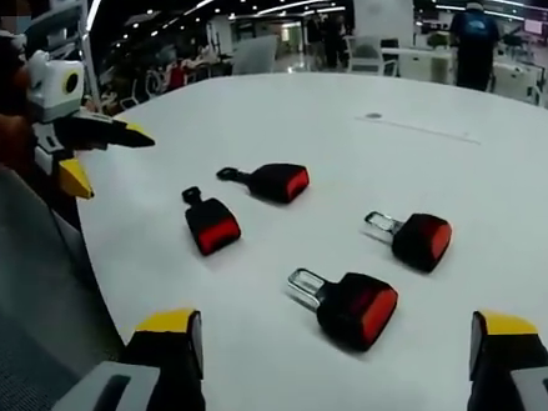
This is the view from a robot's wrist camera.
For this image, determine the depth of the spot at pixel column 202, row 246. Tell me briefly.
Approximately 11.0 in.
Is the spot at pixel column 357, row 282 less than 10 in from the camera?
yes
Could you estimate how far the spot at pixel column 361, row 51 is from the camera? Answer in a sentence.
It's about 96.5 in away.
